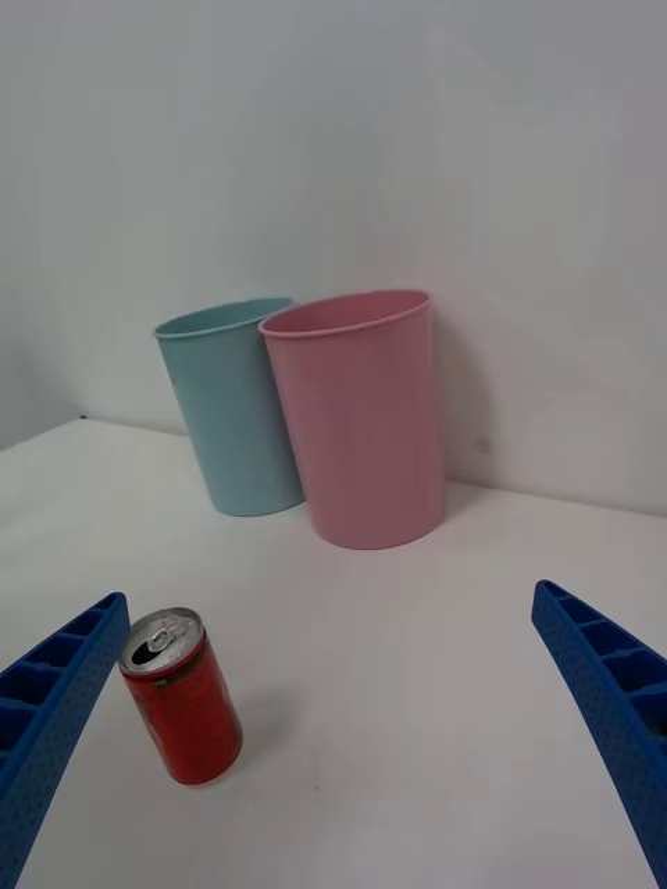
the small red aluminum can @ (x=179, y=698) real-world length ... 4 inches
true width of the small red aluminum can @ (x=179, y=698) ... 2 inches
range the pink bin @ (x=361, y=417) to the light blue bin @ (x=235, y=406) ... 6 inches
